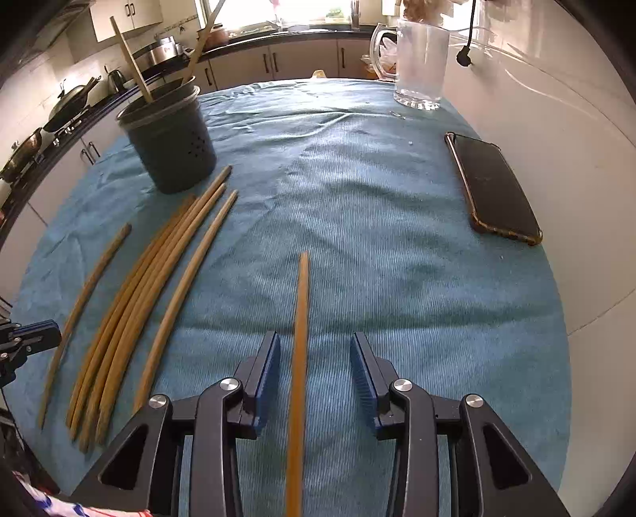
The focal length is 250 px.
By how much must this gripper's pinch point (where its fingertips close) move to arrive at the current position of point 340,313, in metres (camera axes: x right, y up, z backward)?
(0.014, 0.015, -0.006)

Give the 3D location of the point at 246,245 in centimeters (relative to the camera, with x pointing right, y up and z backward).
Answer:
(-4.7, 2.0, -16.4)

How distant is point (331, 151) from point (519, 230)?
0.19m

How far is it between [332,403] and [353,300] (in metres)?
0.06

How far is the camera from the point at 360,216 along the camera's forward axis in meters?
0.17

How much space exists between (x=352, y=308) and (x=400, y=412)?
0.238ft

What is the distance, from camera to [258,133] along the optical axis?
0.823 ft

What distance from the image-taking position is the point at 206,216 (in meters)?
0.18

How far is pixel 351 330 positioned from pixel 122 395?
0.16 m

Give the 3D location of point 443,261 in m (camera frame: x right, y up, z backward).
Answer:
(0.087, 0.009, -0.148)

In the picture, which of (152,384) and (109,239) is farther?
(109,239)

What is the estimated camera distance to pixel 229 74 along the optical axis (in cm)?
100.4

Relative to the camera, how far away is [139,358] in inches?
4.91

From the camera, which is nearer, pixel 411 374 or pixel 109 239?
pixel 411 374

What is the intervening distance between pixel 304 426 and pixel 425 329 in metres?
0.08

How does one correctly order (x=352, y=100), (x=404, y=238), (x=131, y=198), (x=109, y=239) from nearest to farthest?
(x=404, y=238) → (x=109, y=239) → (x=131, y=198) → (x=352, y=100)

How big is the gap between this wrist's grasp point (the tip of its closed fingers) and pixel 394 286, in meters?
0.06

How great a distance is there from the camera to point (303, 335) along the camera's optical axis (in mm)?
129

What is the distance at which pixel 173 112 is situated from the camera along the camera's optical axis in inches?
5.58

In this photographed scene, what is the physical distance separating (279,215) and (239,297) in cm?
6.9

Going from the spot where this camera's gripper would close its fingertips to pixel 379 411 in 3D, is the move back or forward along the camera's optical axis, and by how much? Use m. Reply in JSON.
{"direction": "back", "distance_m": 0.058}

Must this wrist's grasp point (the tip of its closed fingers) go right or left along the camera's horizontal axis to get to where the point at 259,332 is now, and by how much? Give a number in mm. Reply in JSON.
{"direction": "left", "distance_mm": 32}

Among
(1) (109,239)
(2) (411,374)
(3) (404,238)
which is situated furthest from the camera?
(1) (109,239)

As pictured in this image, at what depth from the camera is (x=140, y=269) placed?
6.12 inches

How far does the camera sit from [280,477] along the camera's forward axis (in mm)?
90

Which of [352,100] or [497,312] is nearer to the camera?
[497,312]

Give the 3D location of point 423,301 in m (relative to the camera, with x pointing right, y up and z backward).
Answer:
(0.065, -0.016, -0.134)
